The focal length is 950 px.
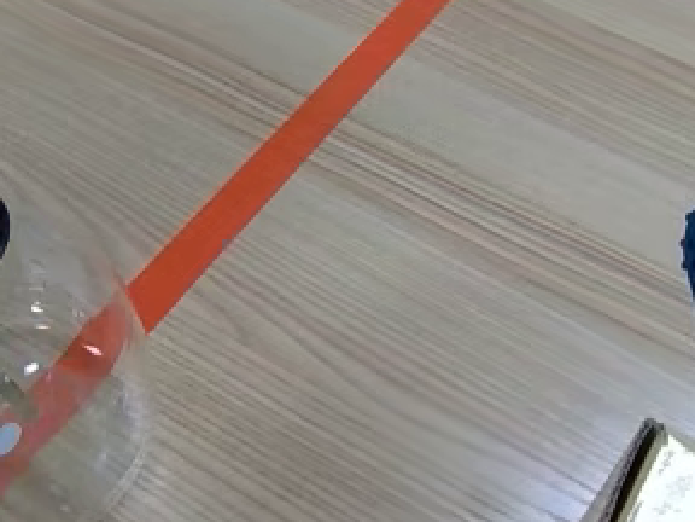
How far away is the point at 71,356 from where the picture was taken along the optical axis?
260mm

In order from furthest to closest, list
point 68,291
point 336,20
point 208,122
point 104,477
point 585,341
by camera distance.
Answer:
point 336,20 → point 208,122 → point 585,341 → point 104,477 → point 68,291

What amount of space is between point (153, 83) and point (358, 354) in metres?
0.163

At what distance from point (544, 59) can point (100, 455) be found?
274 mm

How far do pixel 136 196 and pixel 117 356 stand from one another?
12.1 cm

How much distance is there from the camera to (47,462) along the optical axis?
0.892 feet

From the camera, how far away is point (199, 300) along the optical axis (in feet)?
1.189

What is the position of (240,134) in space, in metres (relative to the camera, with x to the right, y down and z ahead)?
(-0.046, -0.055, 0.411)

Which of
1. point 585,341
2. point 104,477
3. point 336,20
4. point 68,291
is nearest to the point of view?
point 68,291

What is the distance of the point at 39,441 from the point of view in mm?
255

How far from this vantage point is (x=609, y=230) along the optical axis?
38.8cm

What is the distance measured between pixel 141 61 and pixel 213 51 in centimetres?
3.3

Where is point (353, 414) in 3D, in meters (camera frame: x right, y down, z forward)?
(0.002, 0.054, 0.339)

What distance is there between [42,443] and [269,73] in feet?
0.733

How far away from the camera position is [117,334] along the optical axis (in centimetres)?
28.2

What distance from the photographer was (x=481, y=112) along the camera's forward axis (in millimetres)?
424

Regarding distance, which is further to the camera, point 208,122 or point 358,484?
point 208,122

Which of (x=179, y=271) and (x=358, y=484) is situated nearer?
(x=358, y=484)

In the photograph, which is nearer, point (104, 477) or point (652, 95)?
point (104, 477)

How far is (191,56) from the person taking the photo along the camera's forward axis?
1.431 ft

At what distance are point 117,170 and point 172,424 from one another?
0.118m

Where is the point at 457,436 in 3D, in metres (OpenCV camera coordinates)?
(0.039, 0.061, 0.335)

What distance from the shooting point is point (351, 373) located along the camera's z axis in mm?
348
